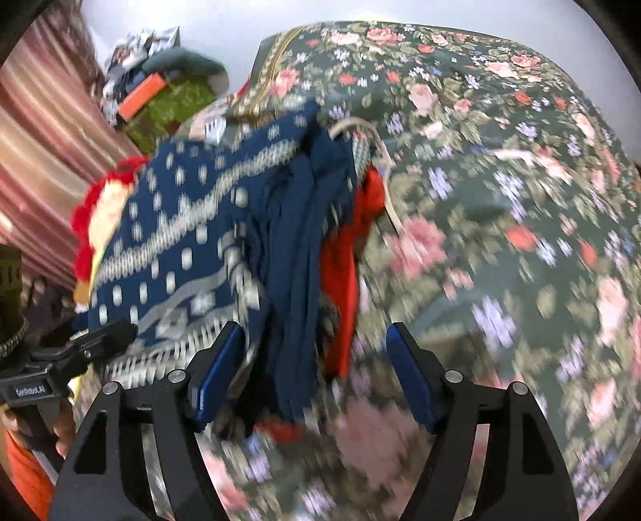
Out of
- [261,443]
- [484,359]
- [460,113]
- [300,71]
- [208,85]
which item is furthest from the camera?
[208,85]

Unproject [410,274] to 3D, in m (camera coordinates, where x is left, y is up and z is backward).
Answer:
(-0.072, -0.007, -0.172)

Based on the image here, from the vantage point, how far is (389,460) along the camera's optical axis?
10.7cm

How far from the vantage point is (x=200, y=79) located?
1.05m

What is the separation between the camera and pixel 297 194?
5.59 inches

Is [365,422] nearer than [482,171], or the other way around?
[365,422]

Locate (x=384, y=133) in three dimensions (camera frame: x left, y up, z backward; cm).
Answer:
(-9.5, 17.3, -28.1)

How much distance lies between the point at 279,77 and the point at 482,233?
0.33 meters

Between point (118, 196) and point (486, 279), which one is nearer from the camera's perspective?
point (486, 279)

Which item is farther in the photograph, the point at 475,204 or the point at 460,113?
the point at 460,113

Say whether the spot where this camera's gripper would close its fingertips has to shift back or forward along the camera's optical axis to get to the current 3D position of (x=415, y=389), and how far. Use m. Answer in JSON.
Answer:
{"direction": "back", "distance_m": 0.058}

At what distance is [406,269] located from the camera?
7.03 inches

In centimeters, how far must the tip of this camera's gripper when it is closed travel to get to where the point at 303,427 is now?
7.6

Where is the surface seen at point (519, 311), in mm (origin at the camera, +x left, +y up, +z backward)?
(-118, -27, -102)

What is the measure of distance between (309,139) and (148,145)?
150.2 cm

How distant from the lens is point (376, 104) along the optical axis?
261 mm

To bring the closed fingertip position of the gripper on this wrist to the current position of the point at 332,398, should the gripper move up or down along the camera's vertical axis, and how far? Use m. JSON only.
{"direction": "down", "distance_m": 0.049}

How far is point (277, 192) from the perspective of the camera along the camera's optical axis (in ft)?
0.48

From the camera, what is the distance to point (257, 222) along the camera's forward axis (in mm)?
143

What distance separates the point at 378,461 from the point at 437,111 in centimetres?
36.6

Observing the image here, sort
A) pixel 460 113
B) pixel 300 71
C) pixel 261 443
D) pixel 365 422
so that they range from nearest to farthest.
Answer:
1. pixel 365 422
2. pixel 261 443
3. pixel 460 113
4. pixel 300 71

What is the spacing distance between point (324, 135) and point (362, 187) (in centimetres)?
5.1

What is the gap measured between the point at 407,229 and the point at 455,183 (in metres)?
0.06

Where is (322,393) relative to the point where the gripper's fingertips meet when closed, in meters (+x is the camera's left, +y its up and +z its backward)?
(-0.006, -0.048, -0.018)

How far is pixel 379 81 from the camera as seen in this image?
0.824 ft

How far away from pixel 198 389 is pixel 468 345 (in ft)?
0.43

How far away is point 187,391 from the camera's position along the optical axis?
0.211 feet
